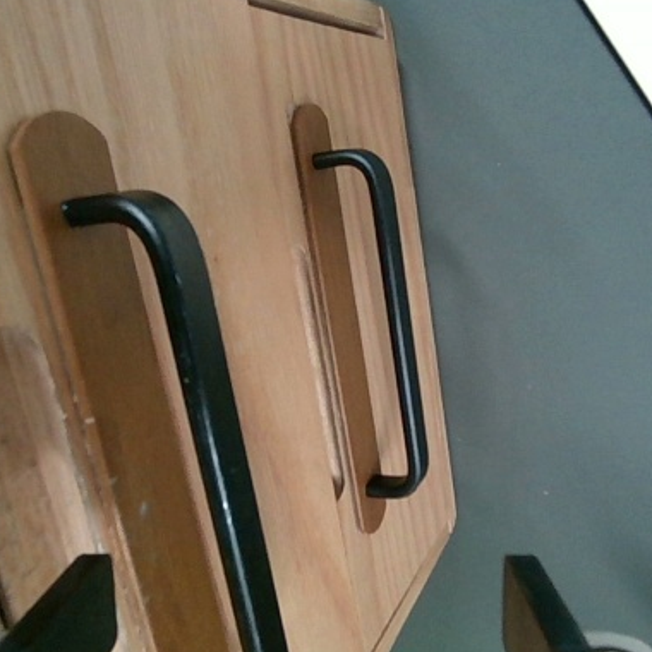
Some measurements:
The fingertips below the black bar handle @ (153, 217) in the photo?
Yes.
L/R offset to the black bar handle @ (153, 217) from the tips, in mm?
35mm to the left, approximately.
